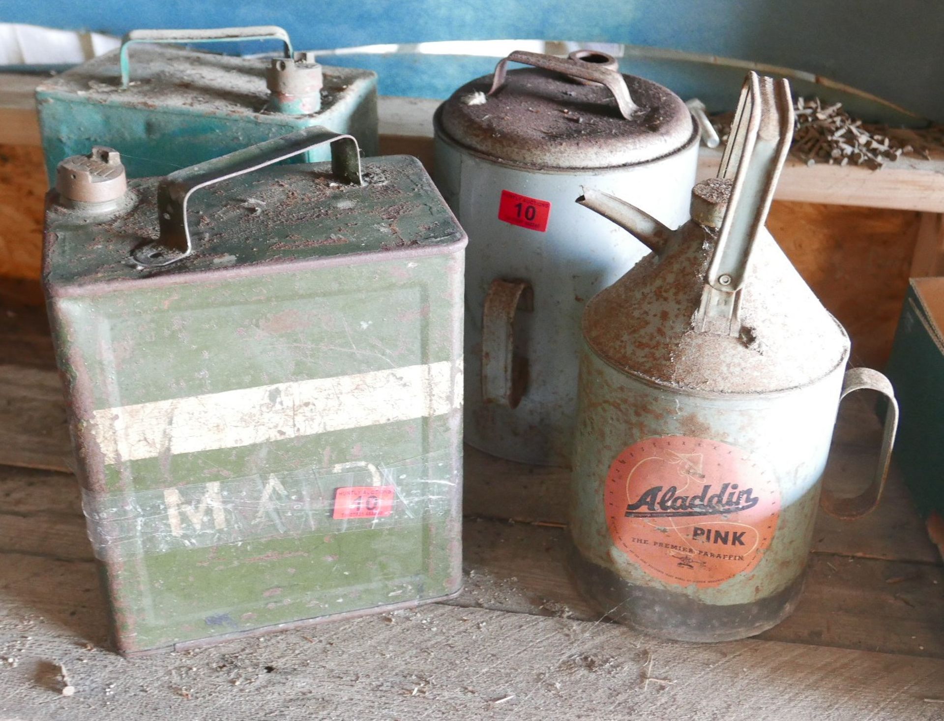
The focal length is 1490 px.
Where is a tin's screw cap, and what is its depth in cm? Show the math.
Location: (92, 176)
Endpoints: (56, 181), (124, 172)
Size in pixels = √((124 - 56)² + (181 - 172)²) = 69 px
Actual size ≈ 4.3 cm
Distance from the camera = focal length · actual size / size in pixels = 1490 · 4.3 / 69 = 92.9 cm
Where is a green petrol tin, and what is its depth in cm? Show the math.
Location: (259, 388)
Endpoints: (240, 154), (285, 626)
Size in pixels = √((285 - 240)² + (626 - 154)²) = 474 px
Actual size ≈ 30.0 cm
Distance from the camera = focal length · actual size / size in pixels = 1490 · 30.0 / 474 = 94.3 cm
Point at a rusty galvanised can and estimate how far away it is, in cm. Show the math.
Location: (712, 407)
Endpoints: (684, 639), (750, 77)
Size in pixels = √((750 - 684)² + (639 - 77)²) = 566 px
Actual size ≈ 36.9 cm
Distance from the camera = focal length · actual size / size in pixels = 1490 · 36.9 / 566 = 97.1 cm
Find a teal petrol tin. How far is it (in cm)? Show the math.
Location: (197, 102)
Endpoints: (39, 110), (376, 91)
Size in pixels = √((376 - 39)² + (110 - 91)²) = 338 px
Actual size ≈ 24.4 cm
Distance from the camera = focal length · actual size / size in pixels = 1490 · 24.4 / 338 = 107.6 cm
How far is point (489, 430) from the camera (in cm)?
121.2
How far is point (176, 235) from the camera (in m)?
0.902
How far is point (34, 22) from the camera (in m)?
1.278
